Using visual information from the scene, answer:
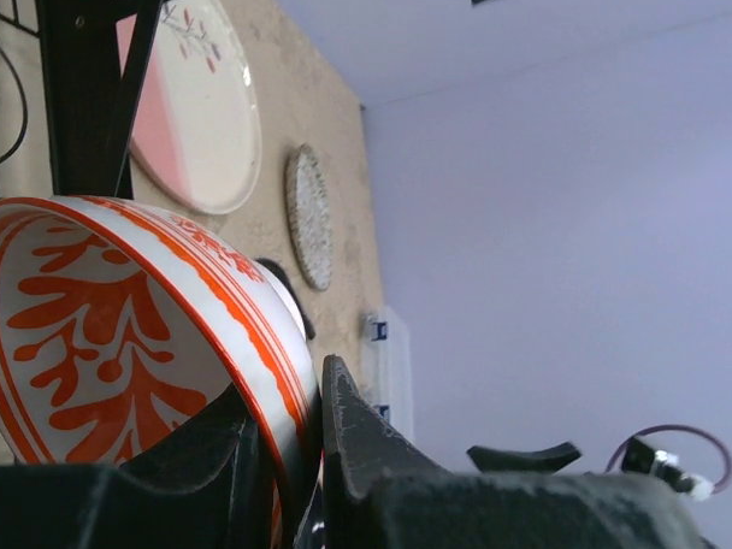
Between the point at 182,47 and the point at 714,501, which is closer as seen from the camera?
the point at 182,47

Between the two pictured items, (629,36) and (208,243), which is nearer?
(208,243)

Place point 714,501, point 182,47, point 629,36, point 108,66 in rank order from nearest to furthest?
point 108,66, point 182,47, point 714,501, point 629,36

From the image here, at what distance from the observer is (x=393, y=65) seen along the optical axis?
2.826ft

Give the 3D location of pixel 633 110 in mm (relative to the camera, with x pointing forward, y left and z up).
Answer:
(886, -439, 271)

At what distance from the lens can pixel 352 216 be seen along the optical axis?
2.621 feet

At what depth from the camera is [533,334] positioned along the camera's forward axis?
0.912 metres

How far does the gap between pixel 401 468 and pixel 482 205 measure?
91.3cm

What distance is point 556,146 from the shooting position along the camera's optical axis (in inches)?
36.15

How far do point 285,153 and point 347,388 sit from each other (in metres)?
0.516

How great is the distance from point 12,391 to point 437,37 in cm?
79.2

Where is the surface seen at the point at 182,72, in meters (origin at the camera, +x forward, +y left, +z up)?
(0.405, 0.147, 0.161)

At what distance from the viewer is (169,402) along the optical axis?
15.1 cm

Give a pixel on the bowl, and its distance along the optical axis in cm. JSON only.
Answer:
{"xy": [111, 335], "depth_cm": 15.2}

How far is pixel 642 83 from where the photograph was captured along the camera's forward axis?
2.901 ft

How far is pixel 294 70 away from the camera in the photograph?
65.8 centimetres

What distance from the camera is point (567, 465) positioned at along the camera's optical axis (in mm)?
557

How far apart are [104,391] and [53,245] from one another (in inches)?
1.91
